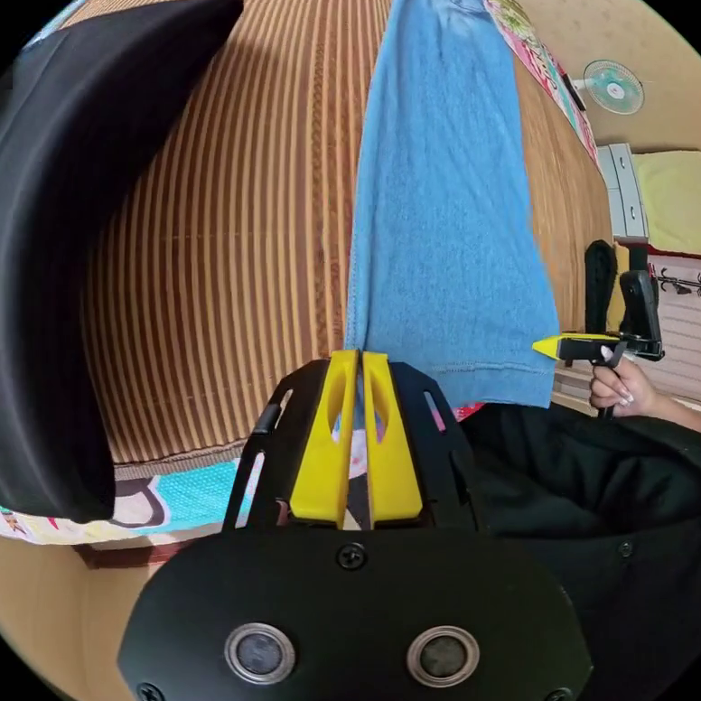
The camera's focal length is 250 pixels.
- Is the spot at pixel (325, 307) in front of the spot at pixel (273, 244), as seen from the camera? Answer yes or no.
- no
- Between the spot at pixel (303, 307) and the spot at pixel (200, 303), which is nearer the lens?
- the spot at pixel (200, 303)
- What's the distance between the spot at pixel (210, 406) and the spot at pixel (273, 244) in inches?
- 5.7 in
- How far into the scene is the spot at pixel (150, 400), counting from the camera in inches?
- 6.6 in
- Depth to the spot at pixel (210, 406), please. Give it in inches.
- 7.5 in
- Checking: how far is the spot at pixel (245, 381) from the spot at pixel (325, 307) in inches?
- 3.7 in
